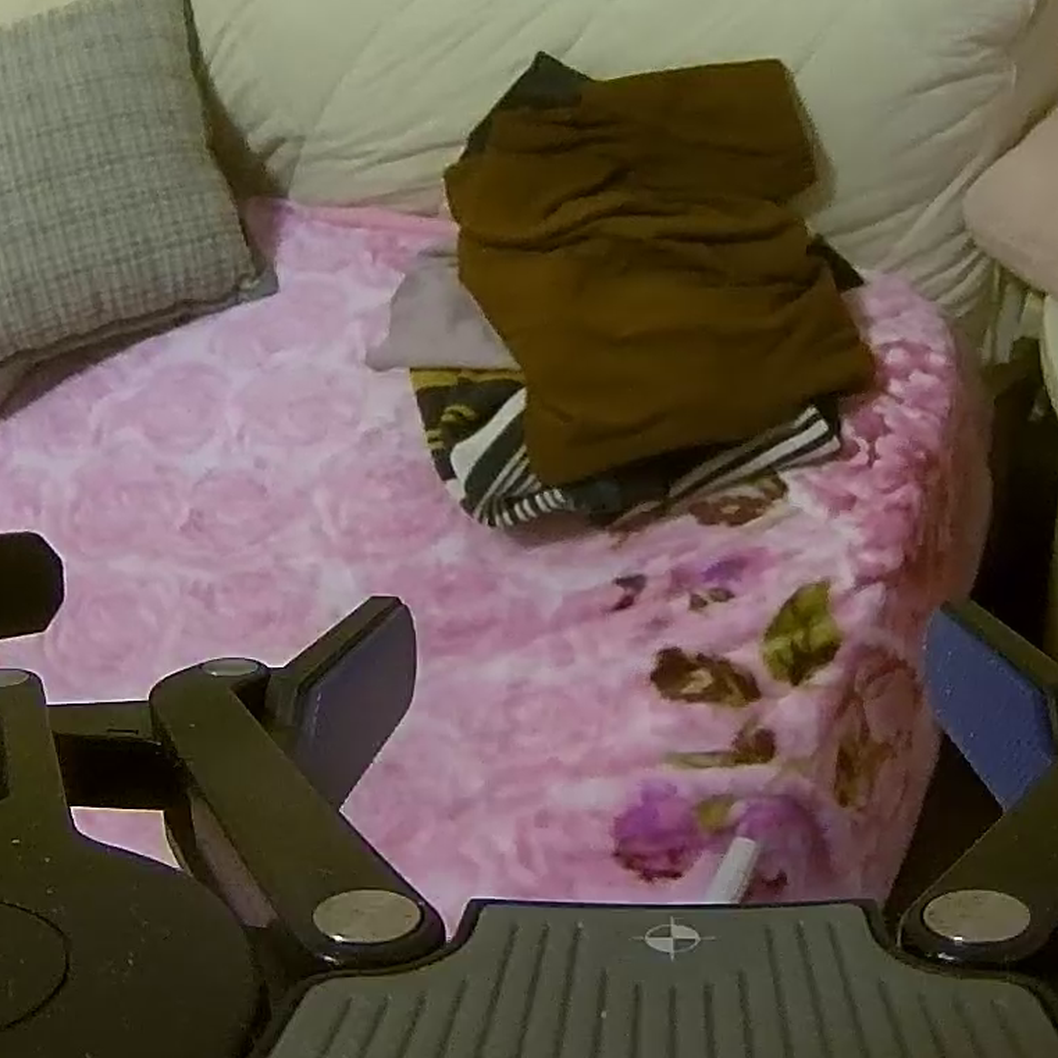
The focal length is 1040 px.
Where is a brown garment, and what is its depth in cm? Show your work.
Pixel: (645, 275)
Endpoints: (473, 295), (784, 208)
Size in pixels = √((784 - 473)² + (295 - 208)²) = 323 px
Physical size ≈ 24.2 cm
Depth = focal length × physical size / size in pixels = 1040 × 24.2 / 323 = 77.9 cm
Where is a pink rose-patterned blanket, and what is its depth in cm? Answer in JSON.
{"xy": [630, 702], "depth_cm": 59.2}
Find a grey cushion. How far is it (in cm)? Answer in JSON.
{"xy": [50, 200], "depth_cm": 87.3}
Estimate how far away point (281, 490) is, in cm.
75.7
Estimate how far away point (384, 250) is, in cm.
96.4
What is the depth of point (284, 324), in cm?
90.4
